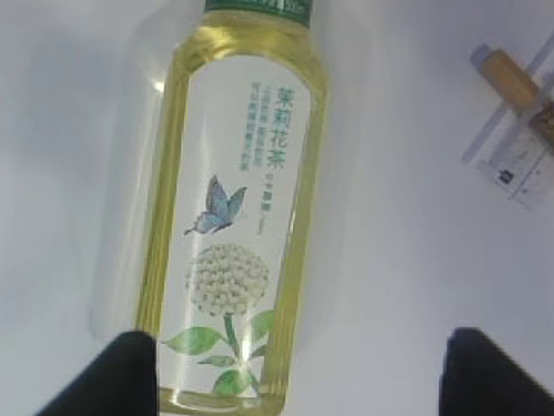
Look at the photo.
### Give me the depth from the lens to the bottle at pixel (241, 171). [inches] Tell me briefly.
I'd estimate 10.3 inches.

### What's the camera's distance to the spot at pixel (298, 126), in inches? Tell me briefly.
10.4 inches from the camera.

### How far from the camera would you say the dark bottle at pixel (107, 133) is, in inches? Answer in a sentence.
I'd need a view that shows the dark bottle, and this one doesn't.

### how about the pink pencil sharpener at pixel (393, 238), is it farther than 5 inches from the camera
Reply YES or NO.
This image doesn't seem to have a pink pencil sharpener in it.

